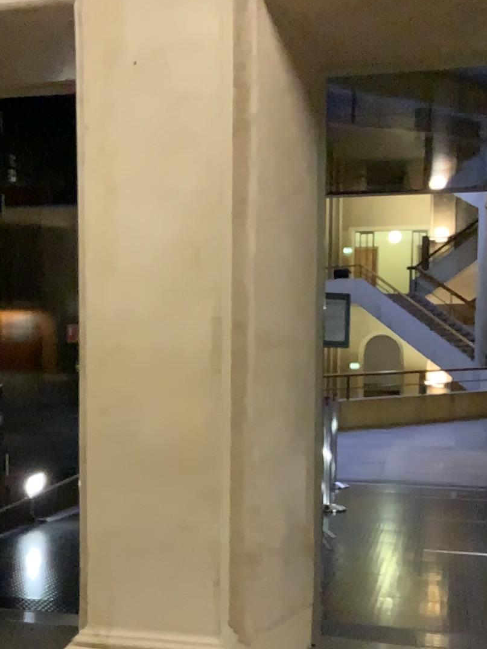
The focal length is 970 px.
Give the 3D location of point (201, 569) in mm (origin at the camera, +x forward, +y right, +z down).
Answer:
(3599, -157, 921)

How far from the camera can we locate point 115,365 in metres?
3.67

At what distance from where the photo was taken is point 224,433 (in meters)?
3.63

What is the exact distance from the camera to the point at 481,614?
464cm

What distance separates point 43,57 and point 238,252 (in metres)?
1.34

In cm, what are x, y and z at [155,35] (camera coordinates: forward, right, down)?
(362, -32, -107)

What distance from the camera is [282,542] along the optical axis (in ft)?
13.1

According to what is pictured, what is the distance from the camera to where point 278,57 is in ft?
12.9

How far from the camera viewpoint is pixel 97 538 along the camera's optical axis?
3706 millimetres

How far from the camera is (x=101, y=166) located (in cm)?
366

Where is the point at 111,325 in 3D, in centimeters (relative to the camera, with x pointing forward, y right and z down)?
(367, -50, 0)

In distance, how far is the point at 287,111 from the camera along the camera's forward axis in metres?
4.03

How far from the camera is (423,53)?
402 cm
